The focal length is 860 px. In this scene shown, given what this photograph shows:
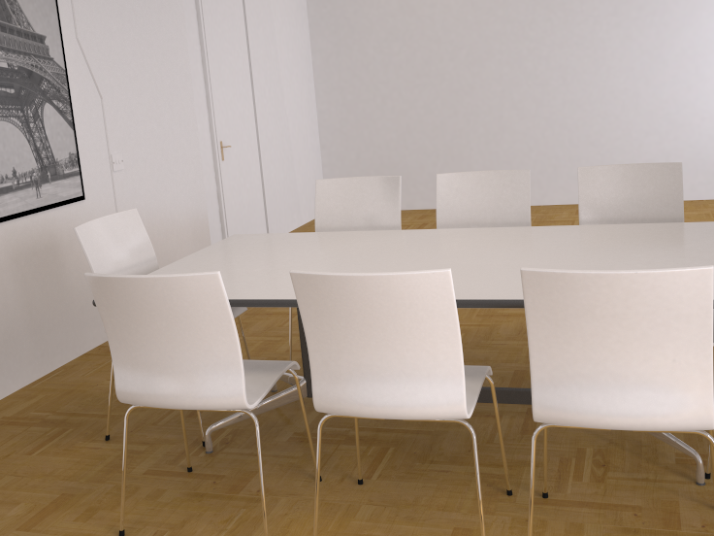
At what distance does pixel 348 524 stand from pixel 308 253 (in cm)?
123

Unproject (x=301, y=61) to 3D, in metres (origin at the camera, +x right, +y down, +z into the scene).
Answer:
(-0.57, -2.11, 8.70)

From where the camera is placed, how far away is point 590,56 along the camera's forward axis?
8126 millimetres

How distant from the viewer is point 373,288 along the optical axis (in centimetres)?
239

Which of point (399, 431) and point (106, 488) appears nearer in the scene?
point (106, 488)

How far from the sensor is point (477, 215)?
432 centimetres

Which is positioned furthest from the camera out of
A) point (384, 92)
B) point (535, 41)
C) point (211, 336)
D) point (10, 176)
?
point (384, 92)

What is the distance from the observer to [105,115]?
17.2 feet

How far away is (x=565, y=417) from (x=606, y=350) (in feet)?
0.76

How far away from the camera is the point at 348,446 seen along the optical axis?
138 inches

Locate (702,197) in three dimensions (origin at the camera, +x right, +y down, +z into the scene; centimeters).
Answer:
(327, -67, 813)

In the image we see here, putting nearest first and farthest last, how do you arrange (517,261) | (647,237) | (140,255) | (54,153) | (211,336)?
(211,336), (517,261), (647,237), (140,255), (54,153)

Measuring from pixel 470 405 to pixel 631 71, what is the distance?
248 inches

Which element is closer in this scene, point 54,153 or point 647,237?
point 647,237

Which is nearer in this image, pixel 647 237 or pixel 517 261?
pixel 517 261

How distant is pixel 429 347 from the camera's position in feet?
8.10

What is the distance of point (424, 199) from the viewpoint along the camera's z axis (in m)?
8.97

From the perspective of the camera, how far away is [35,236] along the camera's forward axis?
183 inches

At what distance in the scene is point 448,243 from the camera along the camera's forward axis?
3.67m

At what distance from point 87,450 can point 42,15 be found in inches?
95.7

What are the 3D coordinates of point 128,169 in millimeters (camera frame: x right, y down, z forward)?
(-1463, -631, 5472)

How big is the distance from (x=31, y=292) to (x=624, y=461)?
10.2 feet

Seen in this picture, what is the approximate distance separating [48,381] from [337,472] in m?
2.06
